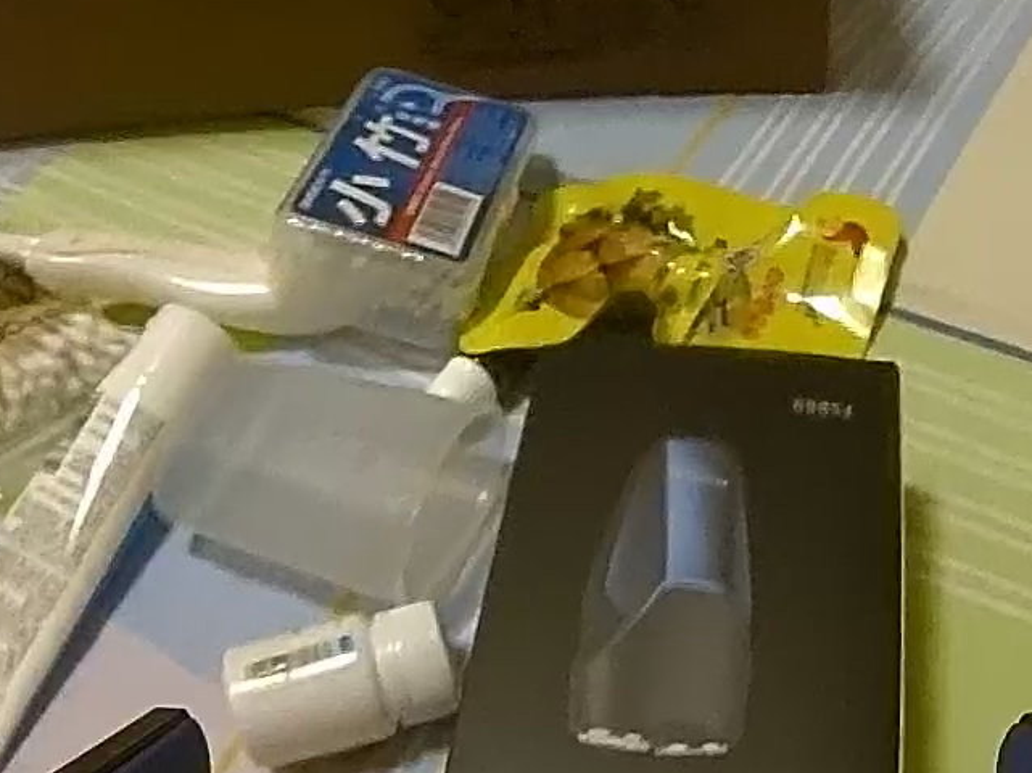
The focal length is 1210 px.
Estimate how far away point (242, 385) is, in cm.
28.6
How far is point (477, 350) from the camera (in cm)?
29.5
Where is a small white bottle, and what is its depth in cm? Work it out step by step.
Pixel: (335, 665)
Edges: (327, 623), (362, 750)
Size in pixels = sqrt((362 - 327)^2 + (750 - 623)^2) = 132 px
Physical size: about 2.7 cm
Depth = focal length * physical size / size in pixels = 1210 * 2.7 / 132 = 24.8 cm
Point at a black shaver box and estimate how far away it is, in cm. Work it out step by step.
Pixel: (689, 673)
Edges: (475, 645), (900, 694)
Size in pixels = sqrt((900 - 475)^2 + (694 - 645)^2) = 428 px
Physical size: about 7.6 cm
Depth = focal length * physical size / size in pixels = 1210 * 7.6 / 428 = 21.5 cm
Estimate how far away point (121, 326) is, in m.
0.32
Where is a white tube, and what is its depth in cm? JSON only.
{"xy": [45, 561], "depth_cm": 26.6}
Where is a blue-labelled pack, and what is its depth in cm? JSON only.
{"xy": [408, 198], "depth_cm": 30.1}
